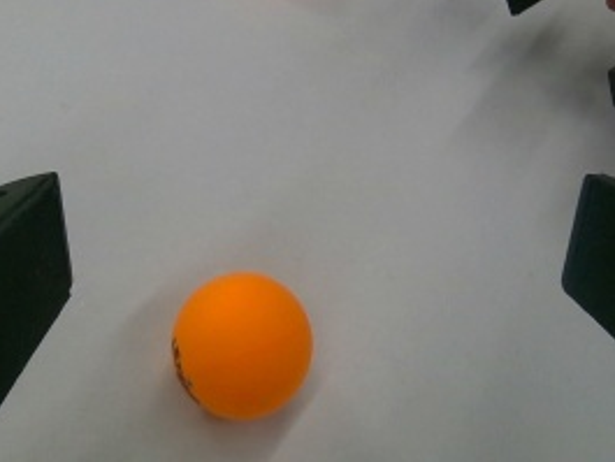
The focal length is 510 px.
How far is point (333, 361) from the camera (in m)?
0.168
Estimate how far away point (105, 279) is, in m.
0.169
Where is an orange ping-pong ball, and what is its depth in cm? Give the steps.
Location: (242, 340)
Opposite edges: (242, 272), (242, 419)
Size in pixels = 419 - 272 = 147 px
Physical size ≈ 3.8 cm
Distance = focal length × physical size / size in pixels = 510 × 3.8 / 147 = 13.2 cm
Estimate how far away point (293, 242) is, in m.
0.191
